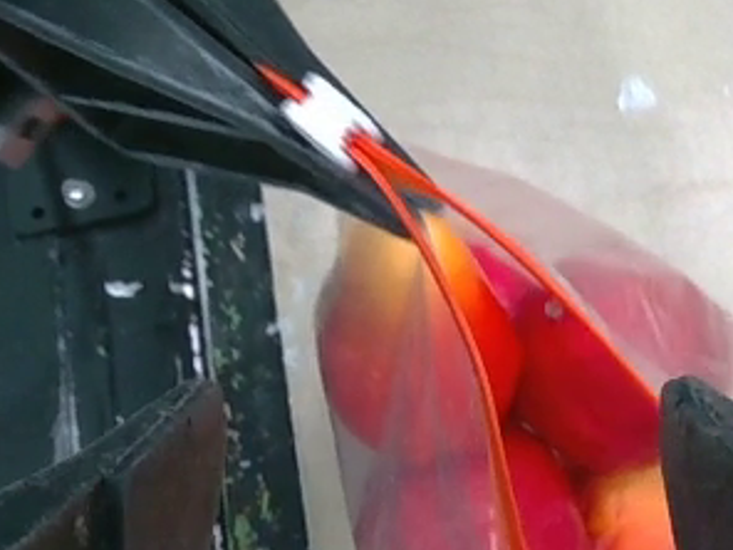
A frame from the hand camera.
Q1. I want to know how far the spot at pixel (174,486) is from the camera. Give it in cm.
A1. about 12.2 centimeters

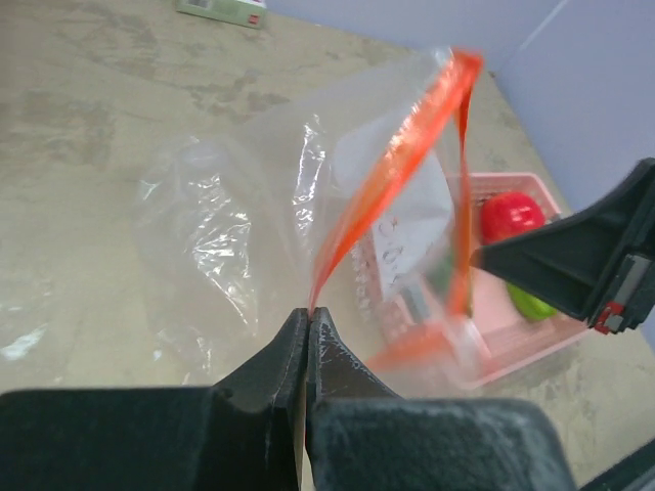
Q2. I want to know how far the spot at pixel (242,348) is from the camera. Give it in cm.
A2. about 33.6 centimeters

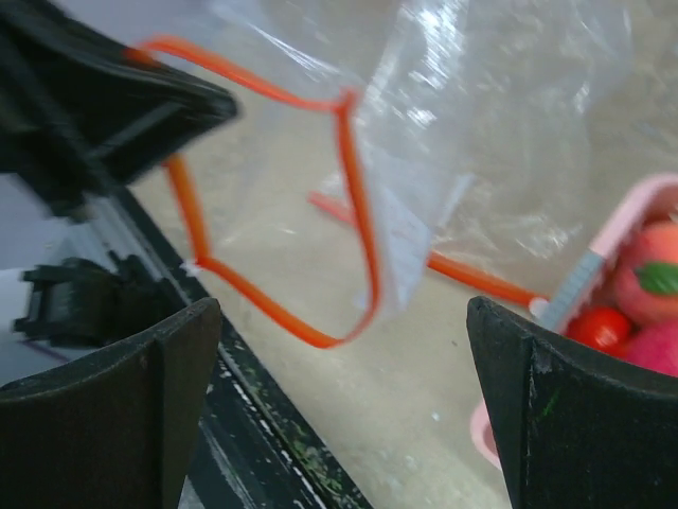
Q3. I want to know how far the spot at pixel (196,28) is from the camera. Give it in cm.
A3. about 62.2 centimeters

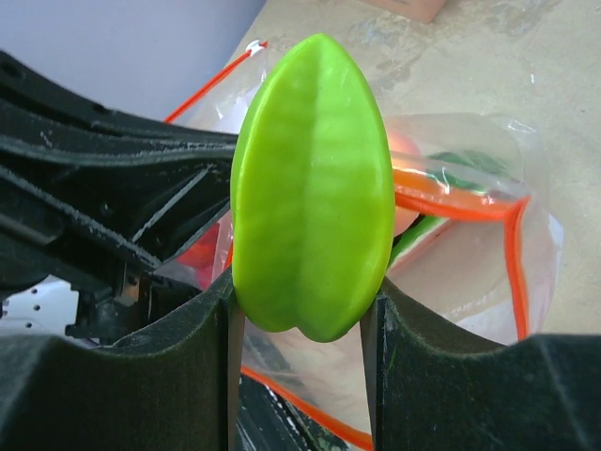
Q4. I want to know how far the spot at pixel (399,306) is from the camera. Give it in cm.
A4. about 9.6 centimeters

